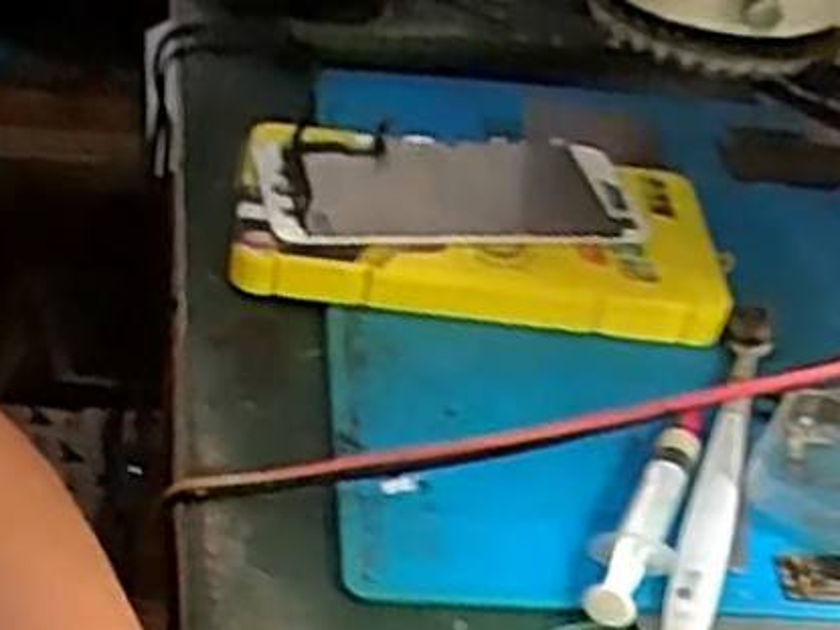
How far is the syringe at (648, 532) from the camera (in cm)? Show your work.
Edges: (702, 413), (580, 607)
Real size ~ 7.4 cm
Size in the image = sqrt((702 - 580)**2 + (607 - 413)**2) = 229 px
Focal length ~ 1350 px
Distance = focal length * real size / size in the image = 1350 * 7.4 / 229 = 43.6 cm
